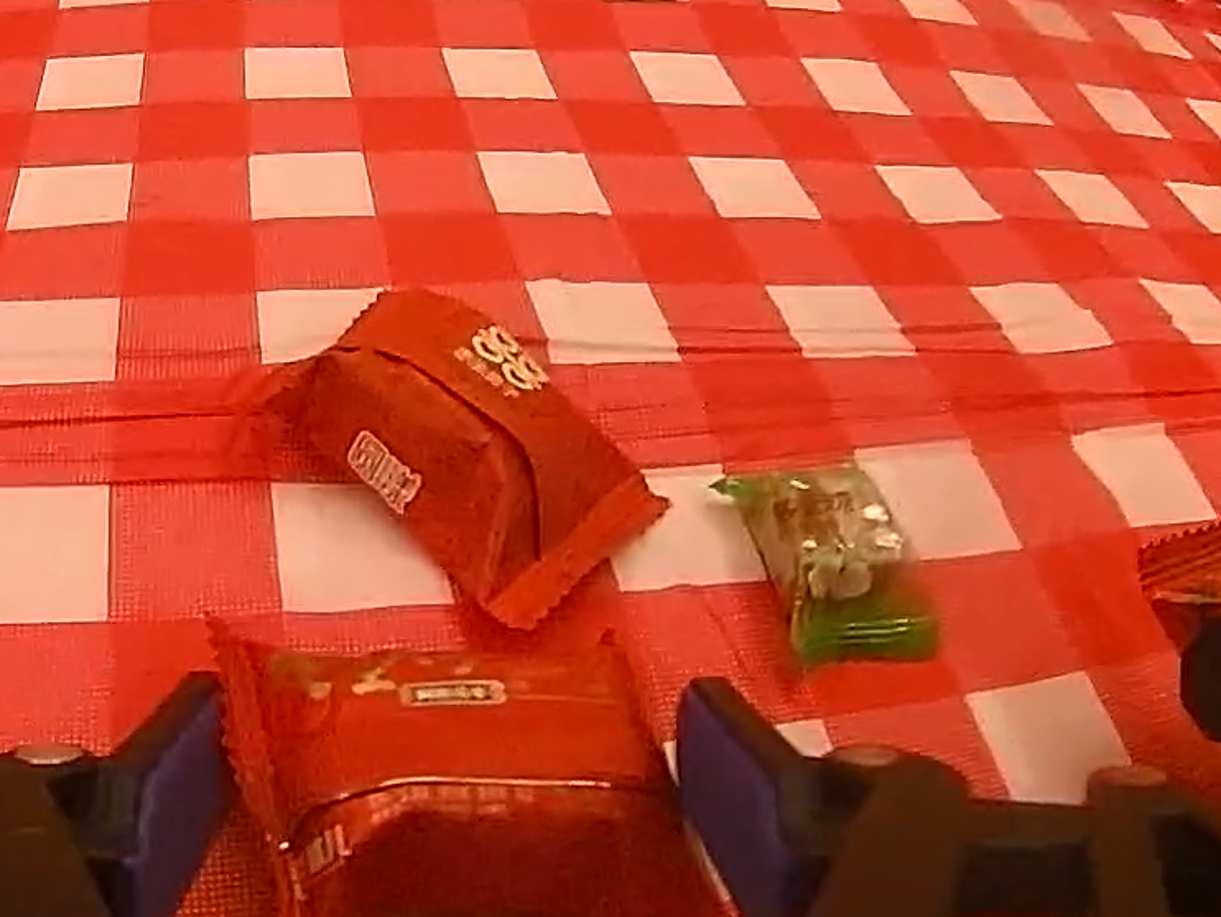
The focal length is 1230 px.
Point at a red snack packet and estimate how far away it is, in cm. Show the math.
Pixel: (423, 404)
Endpoints: (349, 329), (590, 570)
Apparent size = √((590 - 349)² + (570 - 329)²) = 341 px
Real size ≈ 5.6 cm
Distance from the camera = focal length × real size / apparent size = 1230 × 5.6 / 341 = 20.2 cm
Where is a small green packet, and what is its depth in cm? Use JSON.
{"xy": [835, 552], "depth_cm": 19.1}
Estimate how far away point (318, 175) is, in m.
0.280
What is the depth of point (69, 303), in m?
0.238
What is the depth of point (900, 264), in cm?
27.8
